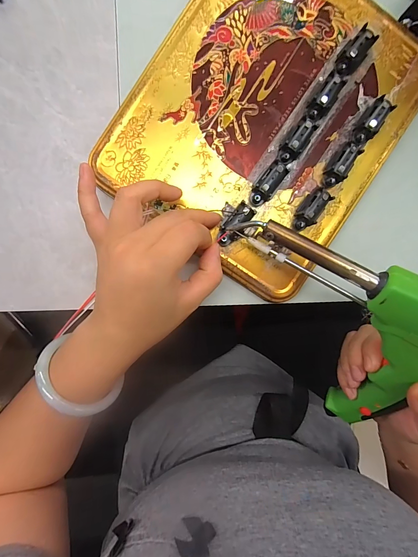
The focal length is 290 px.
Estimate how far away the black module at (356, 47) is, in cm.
21.8
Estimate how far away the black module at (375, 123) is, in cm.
22.3
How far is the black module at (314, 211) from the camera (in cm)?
22.2
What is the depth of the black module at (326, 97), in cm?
21.8
